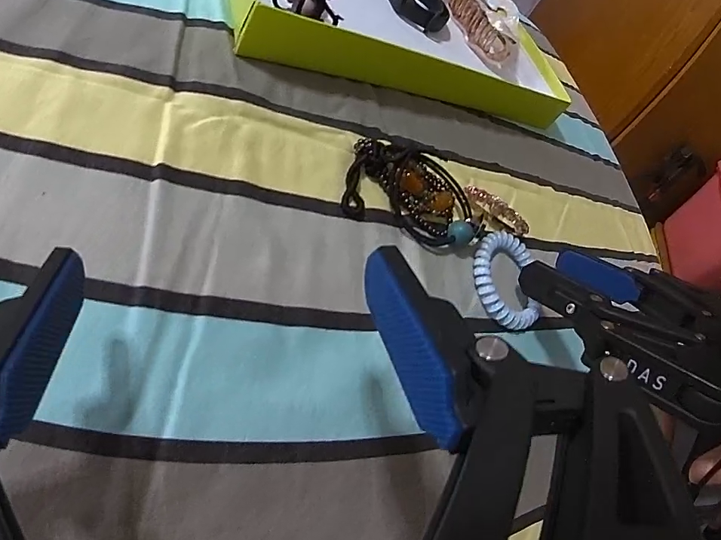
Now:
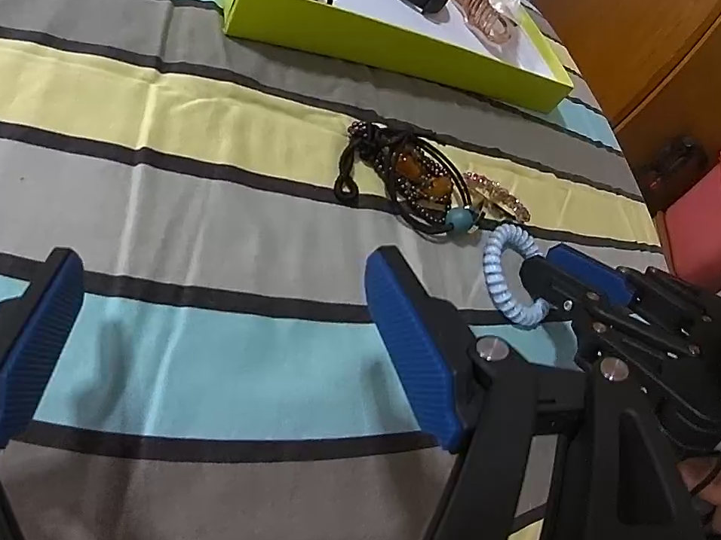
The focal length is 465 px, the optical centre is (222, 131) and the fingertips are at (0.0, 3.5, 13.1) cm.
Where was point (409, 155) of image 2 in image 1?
[412, 171]
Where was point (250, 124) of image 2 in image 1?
[260, 141]
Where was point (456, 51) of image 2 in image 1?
[457, 69]
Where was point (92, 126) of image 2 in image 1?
[110, 142]
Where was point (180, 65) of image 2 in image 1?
[193, 84]
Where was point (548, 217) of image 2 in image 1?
[546, 229]
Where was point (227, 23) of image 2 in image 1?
[237, 43]
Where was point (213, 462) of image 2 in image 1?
[229, 463]
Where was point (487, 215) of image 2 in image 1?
[487, 228]
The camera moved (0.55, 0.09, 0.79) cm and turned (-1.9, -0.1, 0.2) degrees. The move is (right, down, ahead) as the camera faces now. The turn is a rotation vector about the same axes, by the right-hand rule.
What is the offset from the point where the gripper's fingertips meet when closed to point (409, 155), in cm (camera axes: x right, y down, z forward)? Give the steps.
Same point in image 1: (412, 171)
Lens distortion: small
Without the rotation = (412, 171) rotated by (1.9, 0.1, -0.2) degrees = (413, 155)
Shift in x = 413 - 409 = 4 px, too small to triangulate
Depth ≈ 21.0 cm
Right of the camera ≈ 8.9 cm
Down from the camera ≈ 1.2 cm
From the fingertips = (right, down, depth) - fingertips = (8.9, 1.2, 21.0) - (0.0, 3.5, 13.1) = (8.9, -2.3, 7.9) cm
Would the fingertips close on that exact spot? no
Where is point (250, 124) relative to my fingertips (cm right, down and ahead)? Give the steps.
Same point in image 1: (260, 141)
Lens distortion: small
Without the rotation = (260, 141) rotated by (1.9, 0.1, -0.2) degrees = (261, 125)
Shift in x = 261 - 250 = 11 px
Pixels from centre = 261 - 222 = 39 px
Depth = (focal length * move right - pixels from centre * move ahead) / shift = (465 * 0.55 - 39 * 0.79) / 11 = (255.75 - 30.81) / 11 = 224.94 / 11 = 20.4 cm
Right of the camera = (x - centre x) * depth / focal length = (250 - 222) * 20.4 / 465 = 1.2 cm
Down from the camera = (y - centre y) * depth / focal length = (124 - 131) * 20.4 / 465 = -0.3 cm
From the fingertips = (right, down, depth) - fingertips = (1.2, -0.3, 20.4) - (0.0, 3.5, 13.1) = (1.2, -3.8, 7.3) cm
Would the fingertips close on that exact spot? no
